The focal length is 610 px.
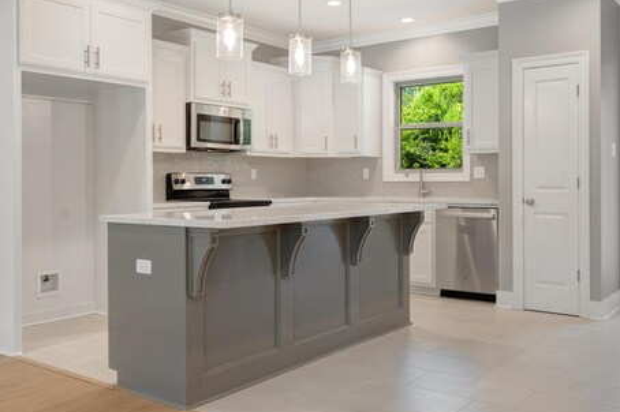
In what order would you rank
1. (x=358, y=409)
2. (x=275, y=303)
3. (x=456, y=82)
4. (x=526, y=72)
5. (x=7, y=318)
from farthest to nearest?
(x=456, y=82) → (x=526, y=72) → (x=7, y=318) → (x=275, y=303) → (x=358, y=409)

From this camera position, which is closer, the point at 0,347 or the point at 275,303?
the point at 275,303

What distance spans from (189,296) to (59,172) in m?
2.68

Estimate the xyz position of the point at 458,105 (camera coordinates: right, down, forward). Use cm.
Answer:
(155, -105, 630)

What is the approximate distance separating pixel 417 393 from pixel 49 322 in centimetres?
325

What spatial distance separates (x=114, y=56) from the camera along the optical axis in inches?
184

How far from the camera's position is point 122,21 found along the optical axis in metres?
4.71

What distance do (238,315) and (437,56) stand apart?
13.3 ft

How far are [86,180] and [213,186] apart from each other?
1.18m

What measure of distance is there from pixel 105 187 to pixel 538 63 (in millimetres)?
3764

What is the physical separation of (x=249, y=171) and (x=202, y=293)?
3671 mm

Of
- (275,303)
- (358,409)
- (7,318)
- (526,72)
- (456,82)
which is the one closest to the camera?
(358,409)

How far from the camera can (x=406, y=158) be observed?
665 centimetres

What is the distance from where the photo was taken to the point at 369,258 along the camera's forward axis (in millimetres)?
4320

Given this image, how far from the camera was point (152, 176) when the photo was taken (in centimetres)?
526

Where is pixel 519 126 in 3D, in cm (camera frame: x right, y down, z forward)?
(179, -68, 511)

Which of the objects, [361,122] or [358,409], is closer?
[358,409]

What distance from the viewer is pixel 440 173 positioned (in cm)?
633

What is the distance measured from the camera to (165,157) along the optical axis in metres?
5.84

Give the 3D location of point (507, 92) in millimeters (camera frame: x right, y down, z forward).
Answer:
(1706, -987, 5174)

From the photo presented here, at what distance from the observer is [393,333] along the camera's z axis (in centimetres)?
445

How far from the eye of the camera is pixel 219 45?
133 inches

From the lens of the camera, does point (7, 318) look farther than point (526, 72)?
No
